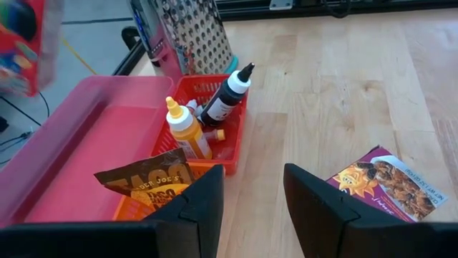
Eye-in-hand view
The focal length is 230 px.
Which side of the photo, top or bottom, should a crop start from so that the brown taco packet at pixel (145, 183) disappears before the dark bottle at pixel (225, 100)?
bottom
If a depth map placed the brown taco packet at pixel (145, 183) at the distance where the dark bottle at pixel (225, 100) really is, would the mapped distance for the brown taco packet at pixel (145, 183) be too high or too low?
too high
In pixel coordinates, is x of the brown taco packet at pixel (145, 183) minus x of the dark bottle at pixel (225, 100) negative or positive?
negative
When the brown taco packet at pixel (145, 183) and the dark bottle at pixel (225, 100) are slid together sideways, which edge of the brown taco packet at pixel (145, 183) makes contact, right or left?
right
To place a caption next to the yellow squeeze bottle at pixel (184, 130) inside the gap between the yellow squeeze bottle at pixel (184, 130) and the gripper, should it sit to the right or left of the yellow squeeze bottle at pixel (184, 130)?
right
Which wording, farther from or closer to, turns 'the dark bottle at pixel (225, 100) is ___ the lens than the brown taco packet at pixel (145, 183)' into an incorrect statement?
closer to
